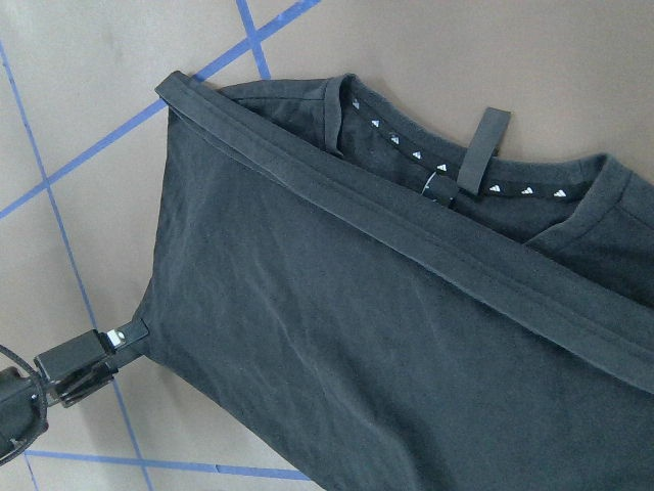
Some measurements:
### Which is the more distant of the spot at [118, 160] and the spot at [1, 73]? Tell me briefly.
The spot at [1, 73] sits farther back.

### So is the spot at [221, 130] further from the camera than 0.83 m, would you say?
no

### Is it the spot at [126, 304] or the spot at [431, 440] that's closer to the camera? Tell me briefly.
Should be the spot at [431, 440].

### What depth would a depth sensor at the camera report for the spot at [605, 276]? Tell me briefly.
Its depth is about 0.283 m.

### Depth of the spot at [615, 384] from the viewer? Tell me briefly.
0.291 m or so.

